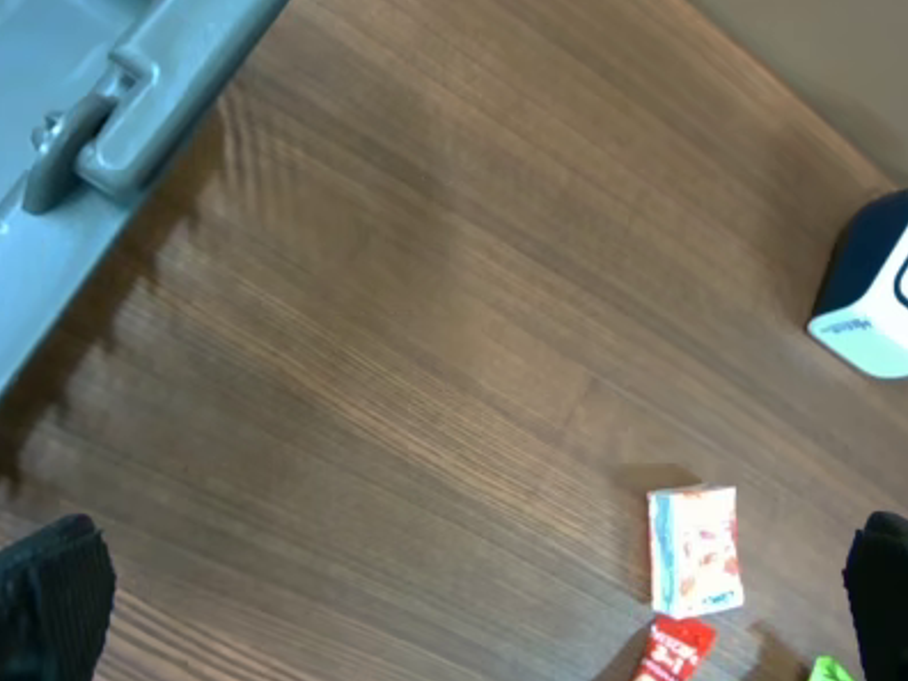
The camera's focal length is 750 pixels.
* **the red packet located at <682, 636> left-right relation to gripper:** right
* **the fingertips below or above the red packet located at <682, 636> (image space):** above
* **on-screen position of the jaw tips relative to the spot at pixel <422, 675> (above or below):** above
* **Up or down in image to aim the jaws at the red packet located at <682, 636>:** down
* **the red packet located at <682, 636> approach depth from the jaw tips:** 241mm
